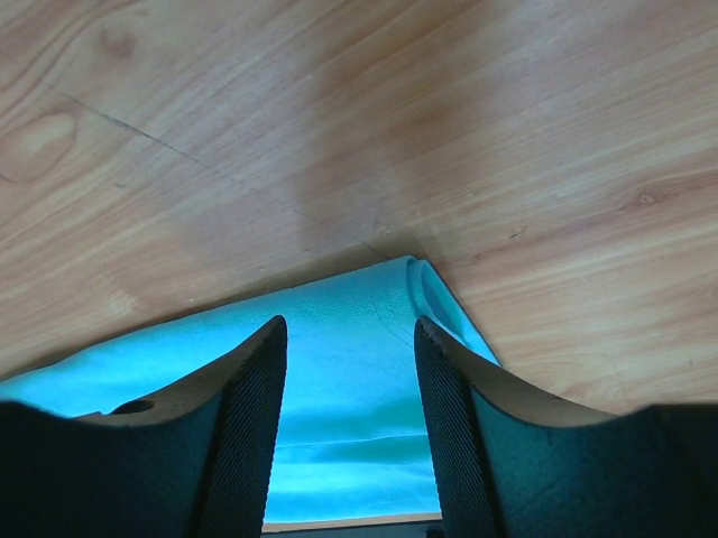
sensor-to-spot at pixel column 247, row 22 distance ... 0.11 m.
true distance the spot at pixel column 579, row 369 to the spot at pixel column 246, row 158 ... 0.17 m.
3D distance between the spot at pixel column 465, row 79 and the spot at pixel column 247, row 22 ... 0.06 m.
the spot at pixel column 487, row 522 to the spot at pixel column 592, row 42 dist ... 0.11 m.
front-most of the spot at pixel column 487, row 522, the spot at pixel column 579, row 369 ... The spot at pixel column 487, row 522.
